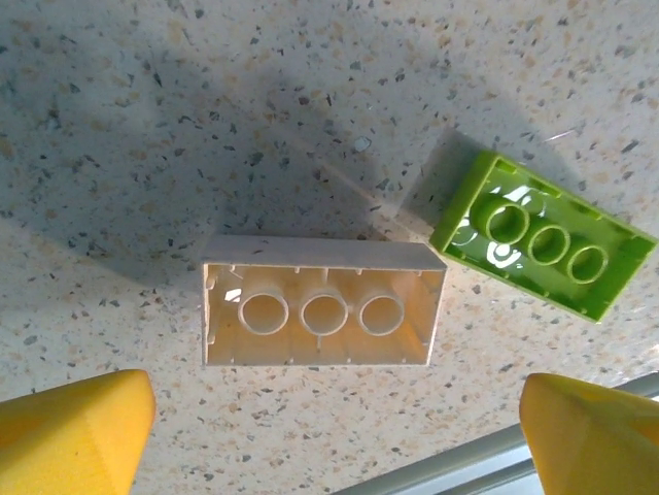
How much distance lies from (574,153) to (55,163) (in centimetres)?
15.0

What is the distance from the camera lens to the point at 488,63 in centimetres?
11.0

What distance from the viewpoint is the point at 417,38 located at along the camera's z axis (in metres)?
0.106

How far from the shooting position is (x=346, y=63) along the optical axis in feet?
0.348

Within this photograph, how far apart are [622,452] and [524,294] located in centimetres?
8.2

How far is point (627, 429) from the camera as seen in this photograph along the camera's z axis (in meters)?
0.065

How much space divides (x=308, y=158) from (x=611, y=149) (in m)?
0.095

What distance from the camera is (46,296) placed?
0.119 meters

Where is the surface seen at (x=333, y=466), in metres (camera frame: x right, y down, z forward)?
(0.001, 0.087, 0.158)

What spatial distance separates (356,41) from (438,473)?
6.43 inches

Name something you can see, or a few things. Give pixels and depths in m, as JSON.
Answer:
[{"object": "upside-down cream brick", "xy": [324, 315], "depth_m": 0.113}, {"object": "upside-down lime brick", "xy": [543, 235], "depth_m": 0.121}]

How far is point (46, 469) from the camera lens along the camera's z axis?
61 mm

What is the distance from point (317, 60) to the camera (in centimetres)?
10.5

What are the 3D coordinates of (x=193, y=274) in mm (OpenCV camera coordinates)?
(-42, 9, 122)

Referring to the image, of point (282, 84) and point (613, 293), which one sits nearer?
point (282, 84)

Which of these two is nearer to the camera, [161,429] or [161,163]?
[161,163]

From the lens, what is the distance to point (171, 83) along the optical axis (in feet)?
0.337
